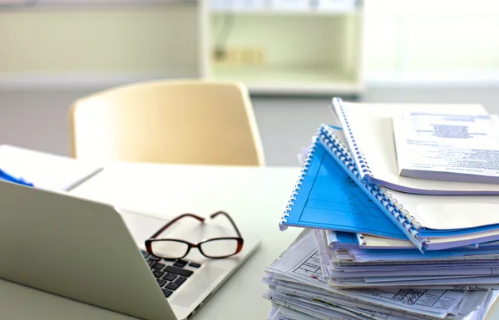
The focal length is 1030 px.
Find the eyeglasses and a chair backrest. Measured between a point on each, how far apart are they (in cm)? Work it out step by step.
Eyeglasses: at (202, 246), depth ≈ 152.9 cm
Chair backrest: at (167, 125), depth ≈ 223.7 cm
Difference in the image plane ≈ 23.1 cm
Depth difference = 223.7 - 152.9 = 70.8 cm
Straight-line distance = √(difference in the image plane² + depth difference²) = √(23.1² + 70.8²) = 74.5 cm
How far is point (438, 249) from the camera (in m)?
1.225
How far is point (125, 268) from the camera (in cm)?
125.8
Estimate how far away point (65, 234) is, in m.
1.266
